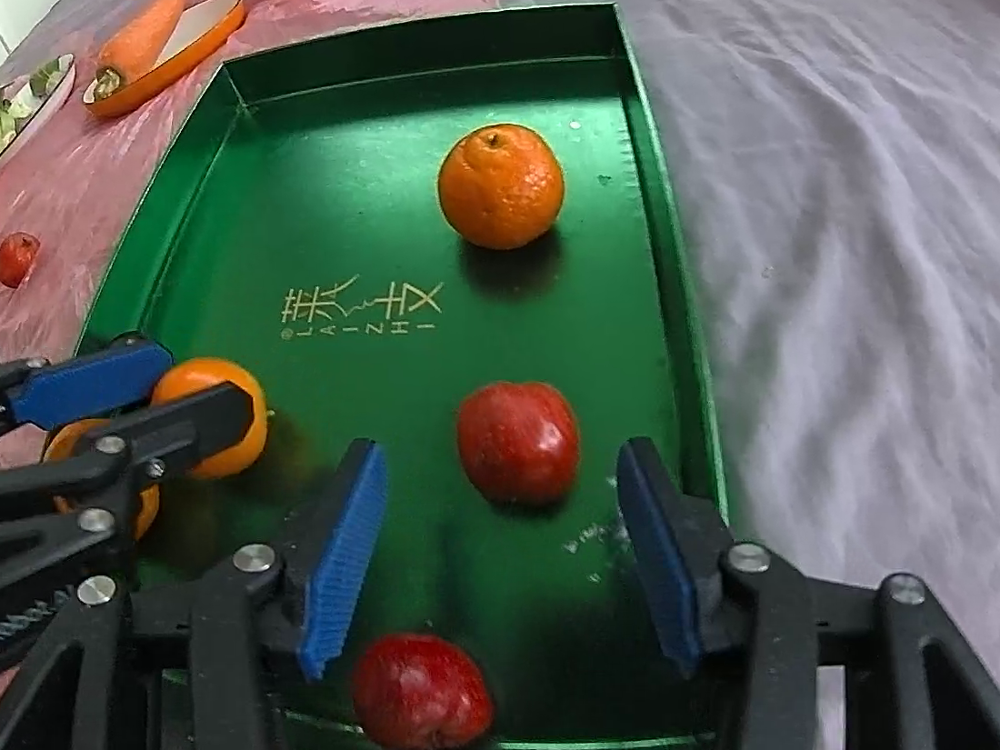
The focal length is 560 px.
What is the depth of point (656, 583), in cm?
8.4
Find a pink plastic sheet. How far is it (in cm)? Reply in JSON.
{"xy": [75, 185], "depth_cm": 28.9}
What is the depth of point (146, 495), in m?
0.145
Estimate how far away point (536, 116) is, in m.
0.240
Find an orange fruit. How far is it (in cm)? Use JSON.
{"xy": [499, 185], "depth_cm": 17.5}
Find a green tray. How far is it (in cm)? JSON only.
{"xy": [287, 243], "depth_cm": 21.9}
